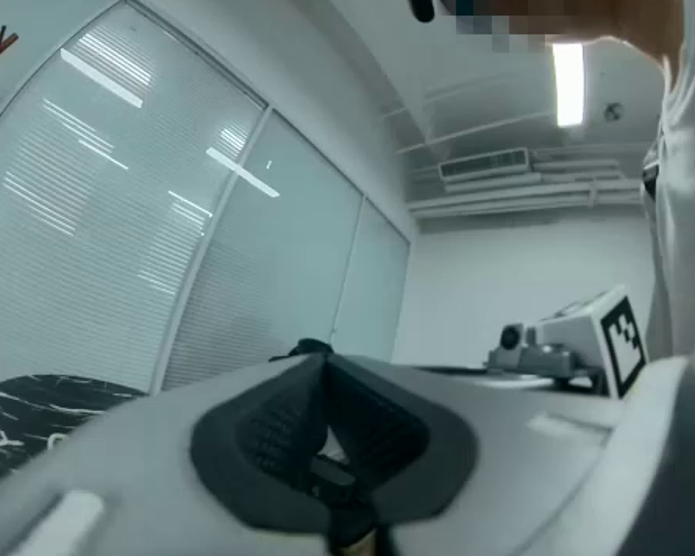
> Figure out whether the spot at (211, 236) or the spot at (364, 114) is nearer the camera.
spot at (211, 236)
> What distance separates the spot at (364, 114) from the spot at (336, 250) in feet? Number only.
4.6
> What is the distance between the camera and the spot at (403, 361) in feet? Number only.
8.1
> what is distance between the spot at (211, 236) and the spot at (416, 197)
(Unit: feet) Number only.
7.8
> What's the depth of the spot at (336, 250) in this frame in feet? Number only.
5.7
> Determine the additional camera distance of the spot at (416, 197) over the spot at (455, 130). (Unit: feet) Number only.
2.0
